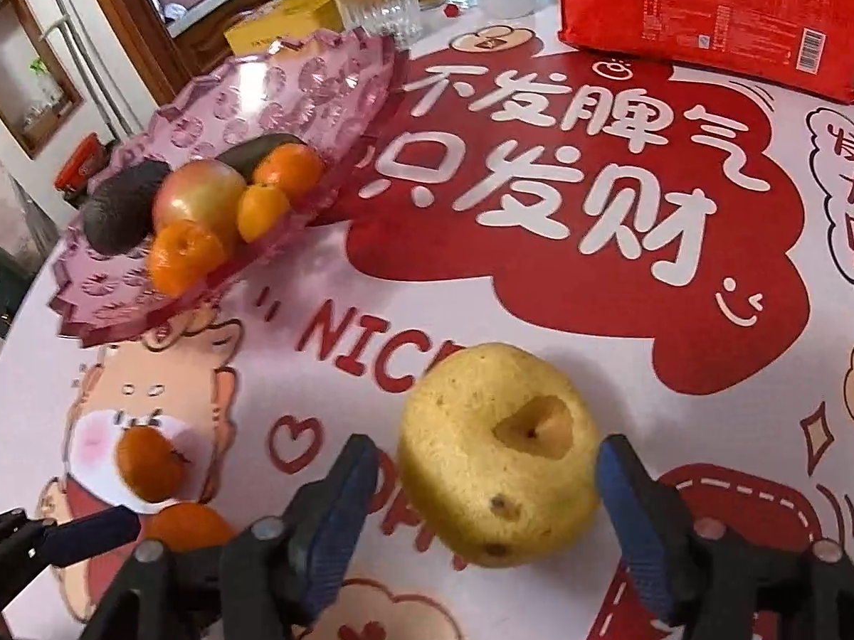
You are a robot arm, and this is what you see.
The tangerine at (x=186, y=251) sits 169 mm from the camera.
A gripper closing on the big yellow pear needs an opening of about 61 mm.
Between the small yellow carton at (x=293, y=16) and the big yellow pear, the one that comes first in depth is the big yellow pear.
